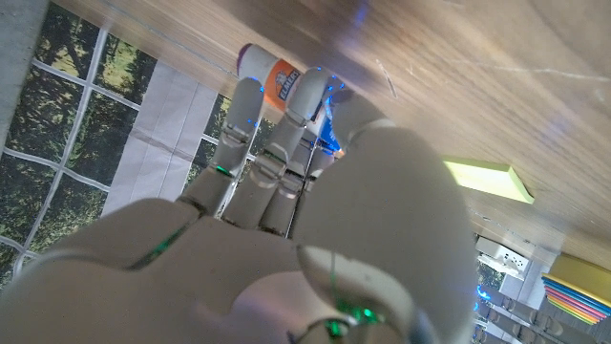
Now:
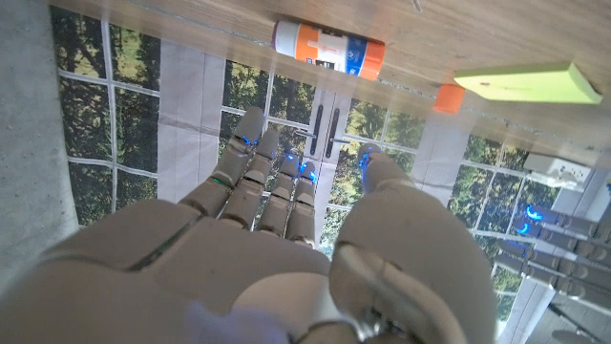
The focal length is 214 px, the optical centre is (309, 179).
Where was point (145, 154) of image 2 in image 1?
[103, 164]
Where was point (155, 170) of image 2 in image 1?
[109, 183]
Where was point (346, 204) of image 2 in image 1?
hidden
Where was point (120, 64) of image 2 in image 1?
[106, 71]
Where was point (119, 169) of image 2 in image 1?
[65, 174]
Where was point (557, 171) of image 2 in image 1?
[502, 257]
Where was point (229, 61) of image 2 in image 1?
[221, 96]
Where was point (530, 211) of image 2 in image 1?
[480, 290]
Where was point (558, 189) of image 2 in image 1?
[503, 275]
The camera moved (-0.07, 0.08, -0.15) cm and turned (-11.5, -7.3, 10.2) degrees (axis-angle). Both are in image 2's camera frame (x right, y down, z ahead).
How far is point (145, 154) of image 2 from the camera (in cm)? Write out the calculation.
Match in image 1: (103, 164)
Lens distortion: small
Without the rotation = (103, 164) rotated by (11.5, 7.3, -10.2) degrees = (144, 156)
Disparity in y = 156 - 154 = 2 px, too small to triangulate
Estimated depth ≈ 55.7 cm
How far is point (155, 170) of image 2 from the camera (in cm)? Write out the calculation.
Match in image 1: (109, 183)
Lens distortion: small
Without the rotation = (109, 183) rotated by (11.5, 7.3, -10.2) degrees = (154, 171)
Disparity in x = 154 - 155 = -1 px, too small to triangulate
Estimated depth ≈ 57.0 cm
